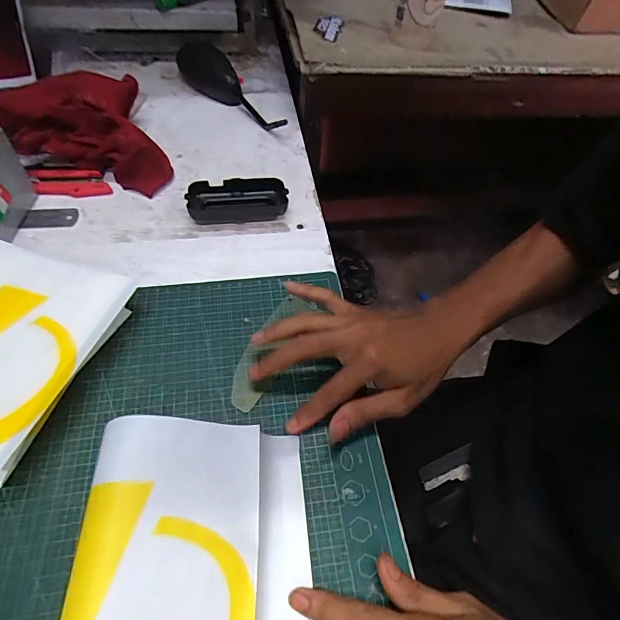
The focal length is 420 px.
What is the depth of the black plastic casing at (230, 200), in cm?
49.2
